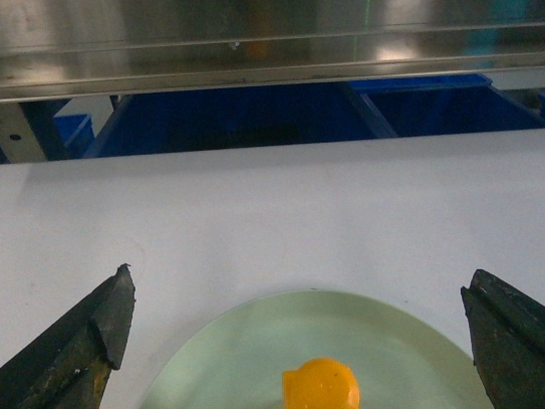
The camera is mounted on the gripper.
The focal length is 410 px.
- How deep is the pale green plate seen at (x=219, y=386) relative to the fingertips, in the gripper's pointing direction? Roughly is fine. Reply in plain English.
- Counting only the direction the gripper points, the pale green plate seen at (x=219, y=386) is ahead of the jaw tips by 5 cm.
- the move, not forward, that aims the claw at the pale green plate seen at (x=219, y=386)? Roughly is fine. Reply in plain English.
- For a straight-on approach to the pale green plate seen at (x=219, y=386), shift the end effector 3 cm to the left and 11 cm down.
